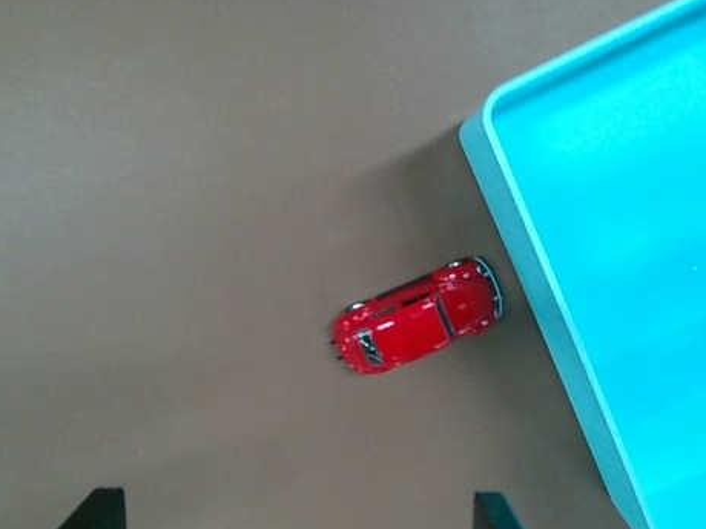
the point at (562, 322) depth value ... 31.0 cm
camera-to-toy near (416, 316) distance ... 36.3 cm
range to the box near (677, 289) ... 40.3 cm
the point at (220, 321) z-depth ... 38.8 cm
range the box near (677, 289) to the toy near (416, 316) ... 18.6 cm
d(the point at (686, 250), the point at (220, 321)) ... 31.4 cm
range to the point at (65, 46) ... 35.4 cm
